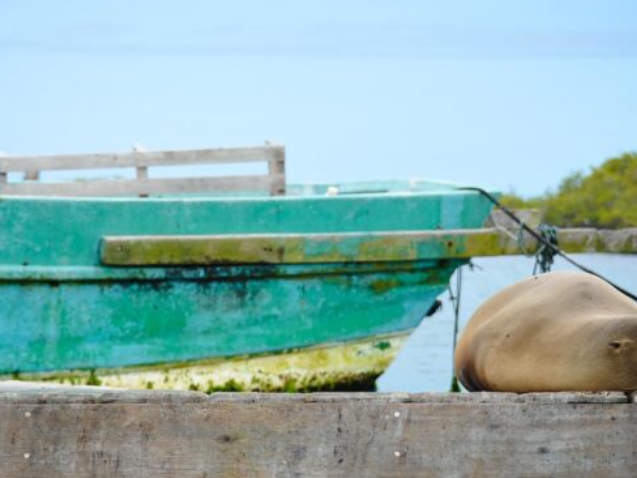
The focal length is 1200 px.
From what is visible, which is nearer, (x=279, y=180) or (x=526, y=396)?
(x=526, y=396)

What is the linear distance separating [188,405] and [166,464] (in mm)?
201

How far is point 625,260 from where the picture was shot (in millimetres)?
66334

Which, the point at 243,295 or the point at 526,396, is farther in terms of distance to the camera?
the point at 243,295

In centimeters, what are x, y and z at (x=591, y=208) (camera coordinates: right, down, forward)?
(1371, -155, 6071)

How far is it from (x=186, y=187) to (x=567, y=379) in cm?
563

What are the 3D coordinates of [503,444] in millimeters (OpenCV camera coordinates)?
(594, 663, 3910)

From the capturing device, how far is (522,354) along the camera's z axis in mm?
4399

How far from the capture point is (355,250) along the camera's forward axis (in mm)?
8557

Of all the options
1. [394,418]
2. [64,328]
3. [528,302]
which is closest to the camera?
[394,418]

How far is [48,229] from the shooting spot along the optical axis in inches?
317

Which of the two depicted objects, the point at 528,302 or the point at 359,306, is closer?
the point at 528,302

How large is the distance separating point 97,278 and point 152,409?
175 inches

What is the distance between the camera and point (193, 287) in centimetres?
845

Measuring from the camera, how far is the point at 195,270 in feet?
27.6

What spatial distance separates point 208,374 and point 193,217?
3.78 feet

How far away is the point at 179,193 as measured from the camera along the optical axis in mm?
10705

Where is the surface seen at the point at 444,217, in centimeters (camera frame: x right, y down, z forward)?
(94, -16, 897)

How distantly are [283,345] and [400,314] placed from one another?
38.1 inches

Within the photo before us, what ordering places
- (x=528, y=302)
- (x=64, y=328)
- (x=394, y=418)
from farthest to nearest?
(x=64, y=328)
(x=528, y=302)
(x=394, y=418)

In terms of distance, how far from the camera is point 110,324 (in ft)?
27.2

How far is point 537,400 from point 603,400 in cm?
21

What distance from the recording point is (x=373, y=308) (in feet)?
29.4
